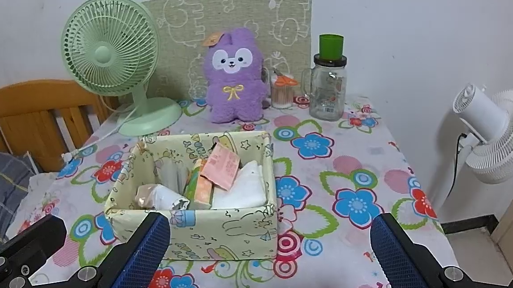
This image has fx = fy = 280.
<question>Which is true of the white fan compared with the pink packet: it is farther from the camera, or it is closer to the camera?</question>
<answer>farther</answer>
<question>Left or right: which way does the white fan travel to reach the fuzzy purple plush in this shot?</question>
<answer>left</answer>
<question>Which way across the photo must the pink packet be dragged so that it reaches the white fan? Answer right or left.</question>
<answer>right</answer>
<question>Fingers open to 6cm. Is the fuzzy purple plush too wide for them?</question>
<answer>yep</answer>
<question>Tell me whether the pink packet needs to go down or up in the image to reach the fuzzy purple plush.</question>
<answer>up</answer>
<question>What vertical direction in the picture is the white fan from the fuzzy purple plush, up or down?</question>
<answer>down</answer>
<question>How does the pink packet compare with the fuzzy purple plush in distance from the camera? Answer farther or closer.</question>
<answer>closer</answer>
